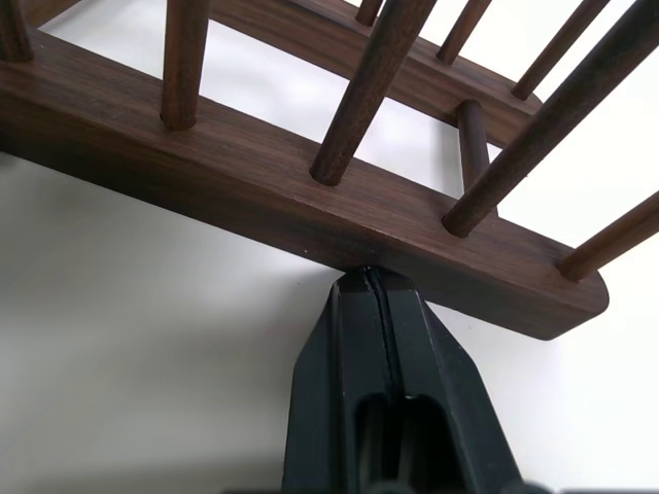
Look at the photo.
closer: pixel <558, 338> or pixel <276, 351>: Pixel <276, 351>.
pixel <93, 115> distance from viewpoint: 0.082m.
range to pixel <261, 270>: 0.101m.
pixel <93, 320> depth from viewpoint: 0.082m.
pixel <82, 463> z-depth: 0.071m.
camera range to pixel <47, 290>: 0.082m.
line length pixel <558, 338> to pixel <93, 115>: 0.136m.
d(pixel <47, 290>, pixel <93, 320>): 0.011m.
